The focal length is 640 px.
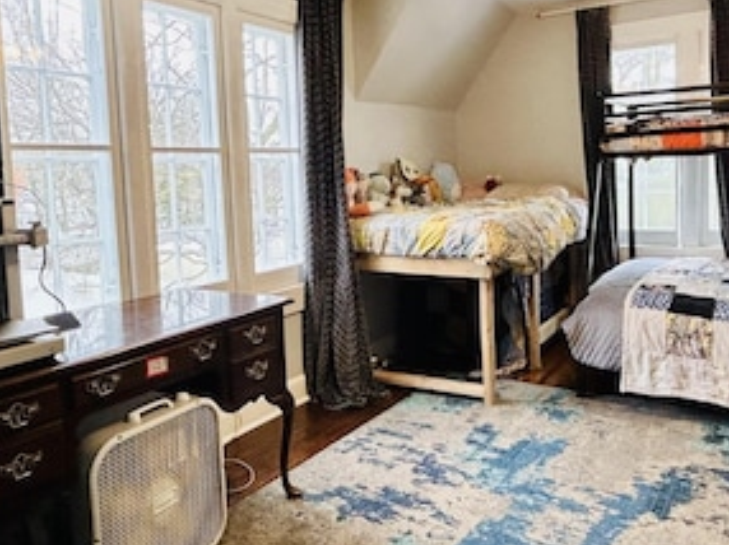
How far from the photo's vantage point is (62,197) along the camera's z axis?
2.25 m

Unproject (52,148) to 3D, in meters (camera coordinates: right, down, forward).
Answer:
(-1.12, -0.45, 2.18)

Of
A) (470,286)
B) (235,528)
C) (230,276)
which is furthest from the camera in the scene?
(470,286)

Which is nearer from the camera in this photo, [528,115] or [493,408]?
[493,408]

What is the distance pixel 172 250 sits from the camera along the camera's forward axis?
271 cm

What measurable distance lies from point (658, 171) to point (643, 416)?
2.14m

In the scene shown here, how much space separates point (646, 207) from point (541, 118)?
984 millimetres

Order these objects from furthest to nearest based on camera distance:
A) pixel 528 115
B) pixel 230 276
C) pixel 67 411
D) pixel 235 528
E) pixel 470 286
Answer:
1. pixel 528 115
2. pixel 470 286
3. pixel 230 276
4. pixel 235 528
5. pixel 67 411

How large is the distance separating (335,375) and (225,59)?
1.67 m

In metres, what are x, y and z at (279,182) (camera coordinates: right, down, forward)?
(-0.47, -0.50, 3.35)

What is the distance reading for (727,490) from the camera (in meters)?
2.43

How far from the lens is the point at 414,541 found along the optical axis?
213 centimetres

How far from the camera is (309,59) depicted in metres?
3.21

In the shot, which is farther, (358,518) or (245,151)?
(245,151)

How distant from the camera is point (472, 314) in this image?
12.8 feet

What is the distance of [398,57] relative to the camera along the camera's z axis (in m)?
3.89

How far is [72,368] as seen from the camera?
5.19 ft

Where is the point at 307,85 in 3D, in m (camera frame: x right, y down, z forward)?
(-0.31, -0.98, 3.21)

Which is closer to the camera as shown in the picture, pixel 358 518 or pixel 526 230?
pixel 358 518

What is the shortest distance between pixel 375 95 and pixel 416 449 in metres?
2.27

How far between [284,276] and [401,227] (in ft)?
2.20

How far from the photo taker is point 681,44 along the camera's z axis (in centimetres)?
436

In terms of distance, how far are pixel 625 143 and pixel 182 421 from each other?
2956mm
